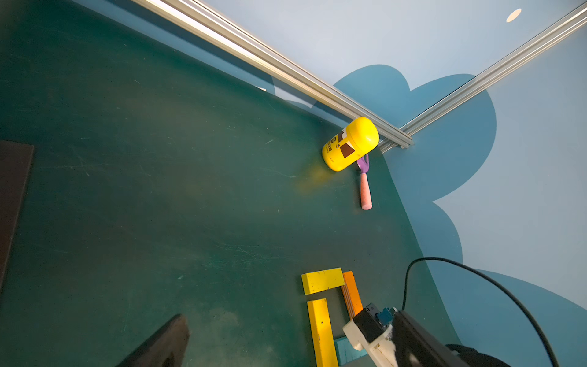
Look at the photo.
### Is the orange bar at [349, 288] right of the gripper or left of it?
right

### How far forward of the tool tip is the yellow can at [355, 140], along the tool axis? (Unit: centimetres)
35.7 cm

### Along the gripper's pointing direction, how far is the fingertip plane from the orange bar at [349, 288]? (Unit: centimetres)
19.0 cm

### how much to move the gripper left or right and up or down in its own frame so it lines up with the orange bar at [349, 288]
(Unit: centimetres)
right: 10.4 cm, down: 21.1 cm

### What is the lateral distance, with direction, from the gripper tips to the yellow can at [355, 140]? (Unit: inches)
right: 5.3 in

